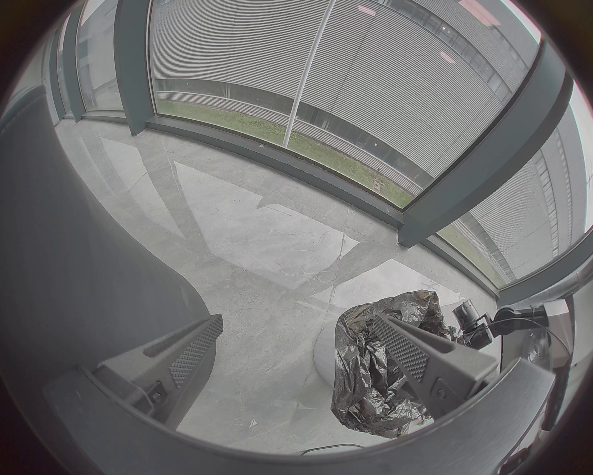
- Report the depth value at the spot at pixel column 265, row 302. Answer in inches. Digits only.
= 15.2
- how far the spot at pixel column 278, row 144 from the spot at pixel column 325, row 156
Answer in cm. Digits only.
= 20.4
